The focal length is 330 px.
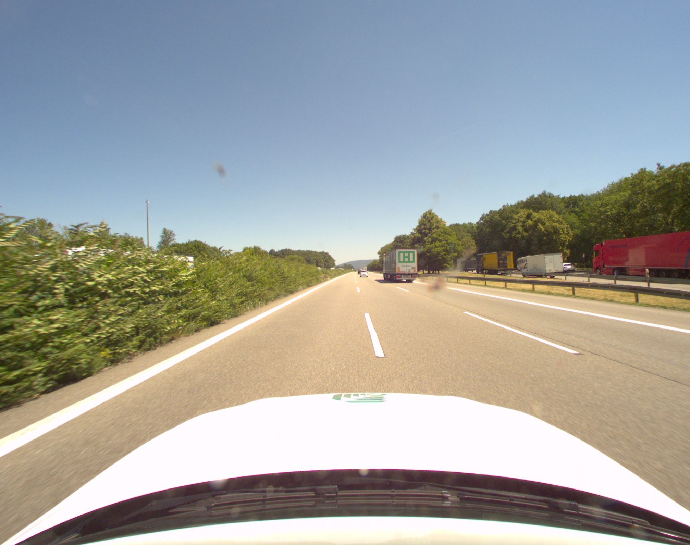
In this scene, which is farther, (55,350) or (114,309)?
(114,309)

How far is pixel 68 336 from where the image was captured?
5.02m

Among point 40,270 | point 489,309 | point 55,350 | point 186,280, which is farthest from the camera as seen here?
point 489,309

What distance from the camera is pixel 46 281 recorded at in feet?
17.0

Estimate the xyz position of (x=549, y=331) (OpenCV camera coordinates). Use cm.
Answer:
(483, 137, 770)

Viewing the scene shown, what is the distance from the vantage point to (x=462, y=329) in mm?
8313

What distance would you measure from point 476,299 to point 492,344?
10437 millimetres

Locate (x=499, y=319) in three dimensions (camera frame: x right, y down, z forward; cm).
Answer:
(464, 138, 981)

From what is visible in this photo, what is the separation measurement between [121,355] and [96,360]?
0.48 m

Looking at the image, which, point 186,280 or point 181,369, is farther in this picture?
point 186,280

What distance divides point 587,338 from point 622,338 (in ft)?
2.16

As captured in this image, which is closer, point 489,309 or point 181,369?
point 181,369

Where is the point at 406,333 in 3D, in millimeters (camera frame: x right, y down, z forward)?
(1500, 1432, 7981)

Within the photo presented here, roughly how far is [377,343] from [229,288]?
6908mm

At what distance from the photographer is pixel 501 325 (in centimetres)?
876

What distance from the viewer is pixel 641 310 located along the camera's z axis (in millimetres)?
11043

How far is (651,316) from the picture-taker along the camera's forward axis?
9896mm

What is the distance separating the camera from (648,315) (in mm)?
9935

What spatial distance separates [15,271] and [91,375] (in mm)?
1836

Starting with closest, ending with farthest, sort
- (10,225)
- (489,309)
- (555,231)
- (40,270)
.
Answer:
1. (40,270)
2. (10,225)
3. (489,309)
4. (555,231)

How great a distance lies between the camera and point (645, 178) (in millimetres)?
40821

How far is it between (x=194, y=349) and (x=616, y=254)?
43.2 metres

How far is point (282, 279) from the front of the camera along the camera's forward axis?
21.1m
